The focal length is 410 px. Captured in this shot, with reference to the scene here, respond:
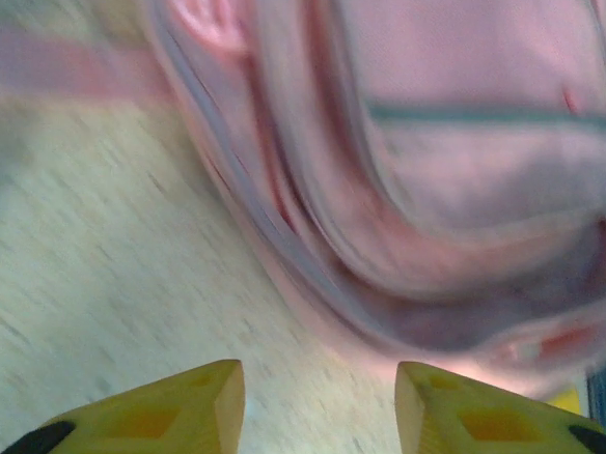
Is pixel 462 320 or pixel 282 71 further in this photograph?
pixel 462 320

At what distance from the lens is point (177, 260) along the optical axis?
178 millimetres

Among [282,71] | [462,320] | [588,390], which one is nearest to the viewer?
[282,71]

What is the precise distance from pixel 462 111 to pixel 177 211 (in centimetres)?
13.8

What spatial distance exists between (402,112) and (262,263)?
3.58 inches

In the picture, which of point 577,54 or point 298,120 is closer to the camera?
point 298,120

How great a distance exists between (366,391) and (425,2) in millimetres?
201

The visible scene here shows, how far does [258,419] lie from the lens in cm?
19.2

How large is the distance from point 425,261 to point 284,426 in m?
0.107

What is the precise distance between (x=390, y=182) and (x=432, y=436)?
114mm

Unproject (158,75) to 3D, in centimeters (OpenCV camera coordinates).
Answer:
(-6.3, -6.6, 17.7)

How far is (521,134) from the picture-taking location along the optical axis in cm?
20.8

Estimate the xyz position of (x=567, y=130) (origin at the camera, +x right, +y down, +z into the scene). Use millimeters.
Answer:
(153, -56, 228)

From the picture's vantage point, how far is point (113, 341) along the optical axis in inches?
6.45

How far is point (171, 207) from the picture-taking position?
17.8 centimetres

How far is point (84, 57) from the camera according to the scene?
164 mm

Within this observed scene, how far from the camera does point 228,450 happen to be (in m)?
0.081

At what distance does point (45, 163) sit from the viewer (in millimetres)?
156

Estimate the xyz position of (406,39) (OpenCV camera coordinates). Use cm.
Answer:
(4.5, -8.2, 17.7)

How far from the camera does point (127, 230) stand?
0.168 metres

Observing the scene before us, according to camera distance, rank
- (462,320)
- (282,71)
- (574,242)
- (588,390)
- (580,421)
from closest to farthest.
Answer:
(580,421), (282,71), (462,320), (574,242), (588,390)

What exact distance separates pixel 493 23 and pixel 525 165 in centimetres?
7.7

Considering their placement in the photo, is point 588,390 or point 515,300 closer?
point 515,300
